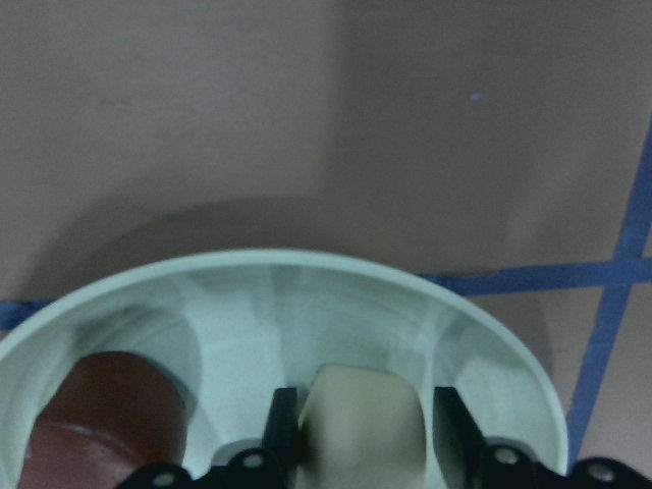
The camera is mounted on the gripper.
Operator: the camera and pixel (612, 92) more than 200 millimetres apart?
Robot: nope
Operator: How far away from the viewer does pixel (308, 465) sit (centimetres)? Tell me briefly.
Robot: From the viewpoint of this photo, pixel (308, 465) is 13.3 centimetres away.
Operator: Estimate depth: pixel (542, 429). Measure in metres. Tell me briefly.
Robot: The camera is separated from pixel (542, 429) by 0.152 metres.
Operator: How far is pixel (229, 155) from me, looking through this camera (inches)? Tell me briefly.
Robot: Along the camera's viewing axis, pixel (229, 155) is 5.0 inches out.
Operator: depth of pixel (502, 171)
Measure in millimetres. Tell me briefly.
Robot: From the lens, pixel (502, 171) is about 135 millimetres away.
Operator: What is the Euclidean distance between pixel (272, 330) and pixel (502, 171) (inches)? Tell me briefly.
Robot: Pixel (502, 171) lies at a distance from pixel (272, 330) of about 3.3 inches.
